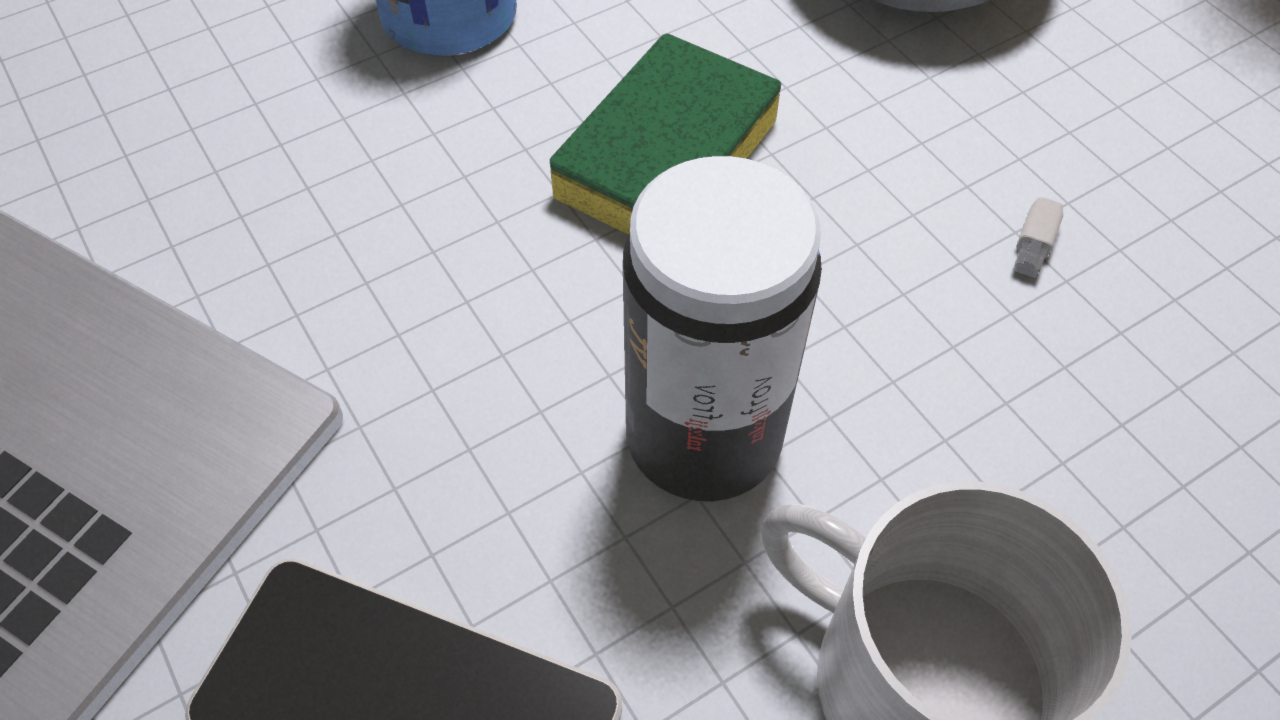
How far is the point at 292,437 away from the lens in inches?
18.46

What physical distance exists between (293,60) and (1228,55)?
0.520 metres

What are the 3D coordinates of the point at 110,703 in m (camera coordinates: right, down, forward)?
(-0.201, 0.131, 0.420)

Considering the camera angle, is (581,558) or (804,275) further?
(581,558)

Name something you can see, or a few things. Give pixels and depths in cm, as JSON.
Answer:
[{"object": "plug", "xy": [1038, 236], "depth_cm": 52.8}, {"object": "mug", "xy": [962, 609], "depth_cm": 43.6}]

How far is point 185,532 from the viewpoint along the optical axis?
1.460ft

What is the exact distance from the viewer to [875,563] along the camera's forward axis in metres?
0.406

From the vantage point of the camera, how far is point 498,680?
16.39 inches

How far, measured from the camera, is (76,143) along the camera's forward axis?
57.8 cm

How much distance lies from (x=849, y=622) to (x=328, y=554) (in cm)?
21.7

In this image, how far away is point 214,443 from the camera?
0.467 meters

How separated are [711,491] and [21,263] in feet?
1.122

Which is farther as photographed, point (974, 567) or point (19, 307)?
point (19, 307)

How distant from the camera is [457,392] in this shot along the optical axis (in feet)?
1.624

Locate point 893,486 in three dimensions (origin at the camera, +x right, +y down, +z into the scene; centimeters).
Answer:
(10.8, 5.4, 47.0)

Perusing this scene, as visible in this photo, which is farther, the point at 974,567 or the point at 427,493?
the point at 427,493

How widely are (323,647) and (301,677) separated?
0.043 feet

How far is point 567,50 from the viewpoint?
0.617m
